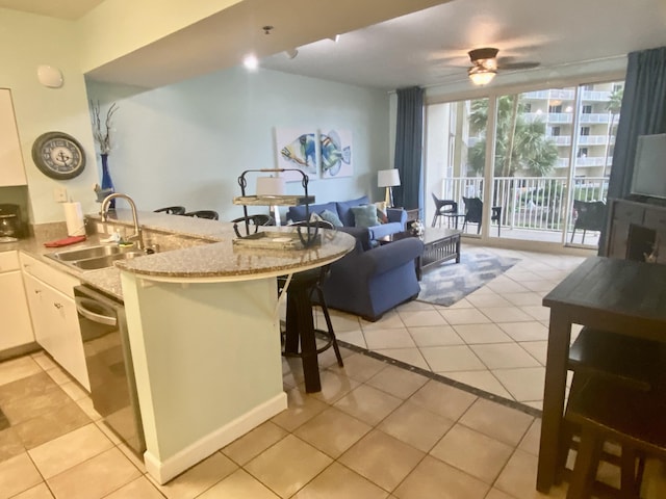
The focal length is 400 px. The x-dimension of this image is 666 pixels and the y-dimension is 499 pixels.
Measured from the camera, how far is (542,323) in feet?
11.2

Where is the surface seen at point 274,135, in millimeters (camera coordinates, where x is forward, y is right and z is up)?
(5250, -762, 1477)

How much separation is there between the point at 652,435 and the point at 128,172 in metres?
4.19

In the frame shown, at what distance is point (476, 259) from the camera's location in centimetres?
557

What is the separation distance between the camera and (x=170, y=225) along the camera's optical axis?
2.64 m

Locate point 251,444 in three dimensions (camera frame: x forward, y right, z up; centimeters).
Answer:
(203, -41, -98)

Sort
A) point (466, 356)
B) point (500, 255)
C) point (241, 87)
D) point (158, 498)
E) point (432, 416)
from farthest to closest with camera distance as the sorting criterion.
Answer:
point (500, 255) → point (241, 87) → point (466, 356) → point (432, 416) → point (158, 498)

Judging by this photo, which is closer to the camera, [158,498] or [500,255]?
[158,498]

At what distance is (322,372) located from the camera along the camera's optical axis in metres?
2.68

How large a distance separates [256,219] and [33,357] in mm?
1966

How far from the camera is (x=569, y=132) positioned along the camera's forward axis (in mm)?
5699

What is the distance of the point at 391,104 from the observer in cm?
705

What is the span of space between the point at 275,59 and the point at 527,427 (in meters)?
4.29

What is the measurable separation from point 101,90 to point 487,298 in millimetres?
4069

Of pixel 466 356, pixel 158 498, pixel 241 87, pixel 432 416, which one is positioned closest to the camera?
pixel 158 498

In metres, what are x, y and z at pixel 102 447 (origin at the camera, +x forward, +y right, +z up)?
(2.03, -1.16, -1.00)

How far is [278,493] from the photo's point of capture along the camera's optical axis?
1.73 metres

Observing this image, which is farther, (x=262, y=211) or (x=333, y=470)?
(x=262, y=211)

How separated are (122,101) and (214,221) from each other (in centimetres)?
193

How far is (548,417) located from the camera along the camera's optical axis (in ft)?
5.27

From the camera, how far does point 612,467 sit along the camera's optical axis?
179 cm

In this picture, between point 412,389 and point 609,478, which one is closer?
point 609,478

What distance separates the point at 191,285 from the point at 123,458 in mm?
946
